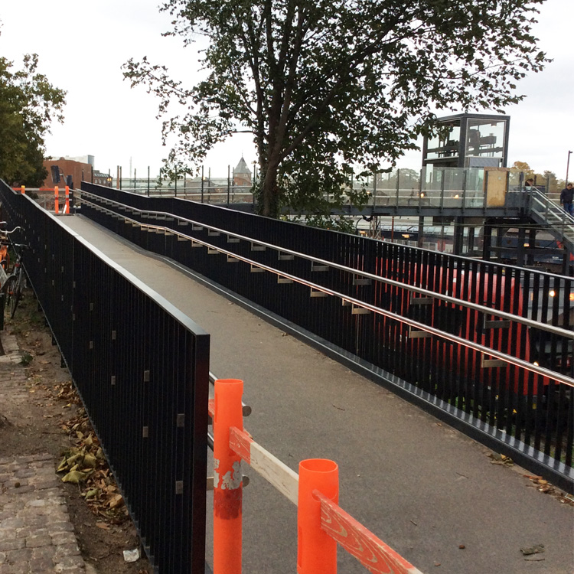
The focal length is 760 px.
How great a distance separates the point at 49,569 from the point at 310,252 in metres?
6.24

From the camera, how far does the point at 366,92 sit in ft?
51.9

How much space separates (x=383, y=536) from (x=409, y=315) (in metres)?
3.34

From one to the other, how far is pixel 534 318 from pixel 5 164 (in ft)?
171

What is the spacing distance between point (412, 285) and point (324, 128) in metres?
9.76

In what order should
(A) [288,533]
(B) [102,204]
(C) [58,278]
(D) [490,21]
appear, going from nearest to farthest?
(A) [288,533]
(C) [58,278]
(D) [490,21]
(B) [102,204]

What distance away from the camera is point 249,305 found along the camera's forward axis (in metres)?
10.8

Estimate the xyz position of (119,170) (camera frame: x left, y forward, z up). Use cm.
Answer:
(812, 3700, 566)

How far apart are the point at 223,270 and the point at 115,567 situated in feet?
26.8

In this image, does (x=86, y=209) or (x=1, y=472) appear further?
(x=86, y=209)

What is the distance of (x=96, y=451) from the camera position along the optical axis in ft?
20.3

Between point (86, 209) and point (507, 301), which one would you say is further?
point (86, 209)

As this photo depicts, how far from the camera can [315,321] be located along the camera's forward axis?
9062 mm

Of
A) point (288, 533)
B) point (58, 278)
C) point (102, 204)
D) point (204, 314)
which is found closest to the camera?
point (288, 533)

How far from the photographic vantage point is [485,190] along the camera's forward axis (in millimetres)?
37938

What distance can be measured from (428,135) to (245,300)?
7652 millimetres

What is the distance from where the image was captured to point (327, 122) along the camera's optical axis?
16.6 m

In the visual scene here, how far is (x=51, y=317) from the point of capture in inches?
358

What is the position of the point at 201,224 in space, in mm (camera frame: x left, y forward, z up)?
(1456, 13008, 1064)

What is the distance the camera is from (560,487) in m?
4.96

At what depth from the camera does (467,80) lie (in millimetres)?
15984

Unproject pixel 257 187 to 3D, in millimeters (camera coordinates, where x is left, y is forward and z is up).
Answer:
(713, 18438, 2397)

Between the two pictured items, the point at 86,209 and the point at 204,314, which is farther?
the point at 86,209
